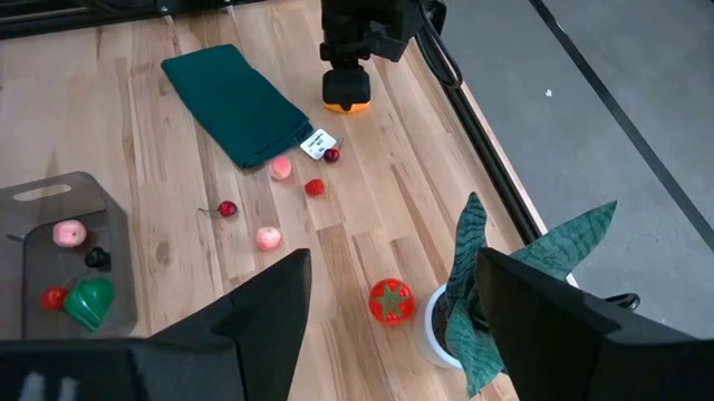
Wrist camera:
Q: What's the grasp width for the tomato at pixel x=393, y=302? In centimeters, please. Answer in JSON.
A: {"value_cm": 5.3}
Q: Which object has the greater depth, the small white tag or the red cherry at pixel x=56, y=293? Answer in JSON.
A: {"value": "small white tag"}
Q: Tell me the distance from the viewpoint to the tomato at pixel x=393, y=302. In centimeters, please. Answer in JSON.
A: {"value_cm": 42.2}
